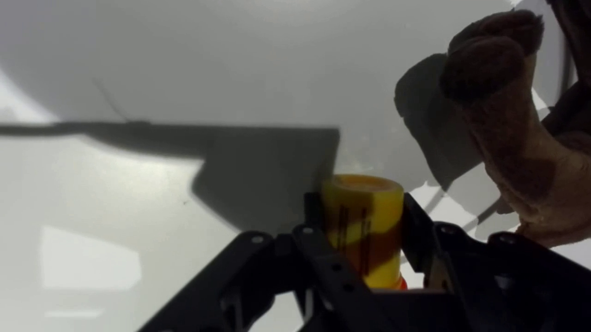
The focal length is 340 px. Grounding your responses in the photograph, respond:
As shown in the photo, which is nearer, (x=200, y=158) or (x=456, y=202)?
(x=200, y=158)

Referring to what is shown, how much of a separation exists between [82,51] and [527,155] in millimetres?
185

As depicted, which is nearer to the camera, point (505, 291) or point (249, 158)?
point (505, 291)

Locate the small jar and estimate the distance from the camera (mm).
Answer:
(364, 244), 144 mm

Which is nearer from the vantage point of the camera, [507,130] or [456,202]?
[507,130]

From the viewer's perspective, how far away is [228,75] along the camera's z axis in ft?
0.488

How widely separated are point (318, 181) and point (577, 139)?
0.123m

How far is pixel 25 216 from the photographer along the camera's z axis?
0.152 m

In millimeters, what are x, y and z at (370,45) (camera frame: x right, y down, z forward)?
(34, -57, 158)

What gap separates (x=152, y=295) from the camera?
0.587ft

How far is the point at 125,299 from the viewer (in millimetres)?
176

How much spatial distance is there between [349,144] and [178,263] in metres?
0.108

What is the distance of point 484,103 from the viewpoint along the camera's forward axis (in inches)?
5.24

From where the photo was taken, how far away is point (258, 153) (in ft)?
0.539

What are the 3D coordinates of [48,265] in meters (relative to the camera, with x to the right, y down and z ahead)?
(-0.119, 0.046, 0.161)

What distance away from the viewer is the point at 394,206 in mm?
145

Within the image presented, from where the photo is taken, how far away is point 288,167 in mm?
170

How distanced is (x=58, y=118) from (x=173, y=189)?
0.054 m
